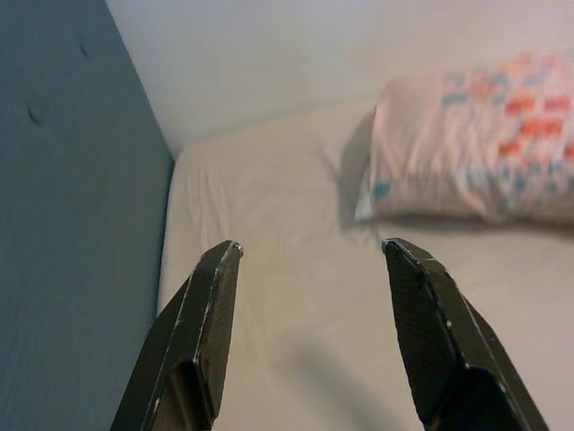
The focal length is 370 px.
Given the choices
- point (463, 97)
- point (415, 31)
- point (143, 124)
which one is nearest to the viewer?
point (463, 97)

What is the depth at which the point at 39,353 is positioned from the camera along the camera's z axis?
332mm

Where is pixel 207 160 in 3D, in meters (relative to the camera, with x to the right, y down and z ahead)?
(-0.195, -0.135, 0.883)

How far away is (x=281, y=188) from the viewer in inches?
30.99

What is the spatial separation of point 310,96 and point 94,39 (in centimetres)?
52.1

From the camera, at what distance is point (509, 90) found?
0.573 m

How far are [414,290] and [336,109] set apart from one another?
0.900m

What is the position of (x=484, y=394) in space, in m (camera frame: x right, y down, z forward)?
(0.036, 0.032, 0.067)

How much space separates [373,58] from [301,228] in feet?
1.677

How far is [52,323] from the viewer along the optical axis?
35.6 centimetres

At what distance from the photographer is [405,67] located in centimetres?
95.1

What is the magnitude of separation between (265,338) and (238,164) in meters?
0.442

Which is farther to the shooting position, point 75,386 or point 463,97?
point 463,97

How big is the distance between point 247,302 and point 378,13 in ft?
2.346

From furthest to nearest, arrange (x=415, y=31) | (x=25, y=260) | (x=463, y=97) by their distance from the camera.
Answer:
(x=415, y=31) > (x=463, y=97) > (x=25, y=260)

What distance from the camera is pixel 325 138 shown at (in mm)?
866

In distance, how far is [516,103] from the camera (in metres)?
0.548

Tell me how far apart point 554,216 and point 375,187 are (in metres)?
0.259

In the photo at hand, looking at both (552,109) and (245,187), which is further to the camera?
(245,187)

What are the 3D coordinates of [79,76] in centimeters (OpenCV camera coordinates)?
(-29.7, -19.8, 51.9)

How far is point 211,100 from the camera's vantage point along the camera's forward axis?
3.011 ft

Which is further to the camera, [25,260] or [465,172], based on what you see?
[465,172]

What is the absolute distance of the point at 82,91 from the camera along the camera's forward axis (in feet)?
1.694
